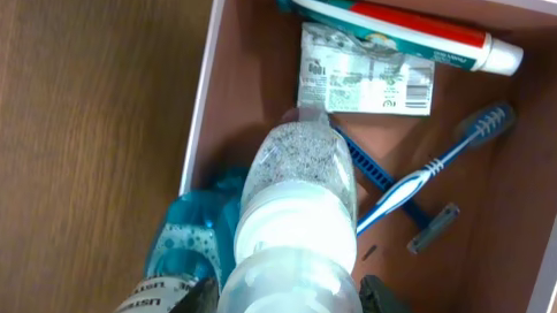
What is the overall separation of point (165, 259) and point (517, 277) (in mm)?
192

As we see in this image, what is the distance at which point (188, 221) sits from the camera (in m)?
0.15

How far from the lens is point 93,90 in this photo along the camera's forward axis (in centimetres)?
28.0

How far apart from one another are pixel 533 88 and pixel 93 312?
355 millimetres

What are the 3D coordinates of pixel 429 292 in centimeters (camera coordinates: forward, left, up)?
(27.2, -11.3, -10.2)

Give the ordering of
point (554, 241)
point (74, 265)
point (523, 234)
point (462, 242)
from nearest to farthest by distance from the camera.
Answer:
point (554, 241) → point (523, 234) → point (462, 242) → point (74, 265)

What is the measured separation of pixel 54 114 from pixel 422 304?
309 millimetres

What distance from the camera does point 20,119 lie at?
0.29 metres

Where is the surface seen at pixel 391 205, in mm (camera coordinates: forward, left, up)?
(251, -77, -33)

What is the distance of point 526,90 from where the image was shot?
0.761 ft

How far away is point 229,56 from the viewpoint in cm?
22.1

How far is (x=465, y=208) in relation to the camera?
0.26 metres

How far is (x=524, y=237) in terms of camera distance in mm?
207

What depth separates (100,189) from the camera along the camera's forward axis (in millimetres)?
287

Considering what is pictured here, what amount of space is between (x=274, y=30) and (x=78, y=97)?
0.500 feet

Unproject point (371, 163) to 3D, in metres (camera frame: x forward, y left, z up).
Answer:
(0.261, -0.065, -0.005)

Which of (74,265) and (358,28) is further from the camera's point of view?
(74,265)

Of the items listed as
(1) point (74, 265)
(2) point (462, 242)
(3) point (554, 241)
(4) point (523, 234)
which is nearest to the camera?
(3) point (554, 241)

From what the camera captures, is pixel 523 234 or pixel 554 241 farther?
pixel 523 234

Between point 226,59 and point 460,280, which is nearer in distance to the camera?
point 226,59

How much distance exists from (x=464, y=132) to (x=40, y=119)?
30.5 cm

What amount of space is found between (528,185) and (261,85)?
0.594 feet

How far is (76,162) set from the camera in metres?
0.29
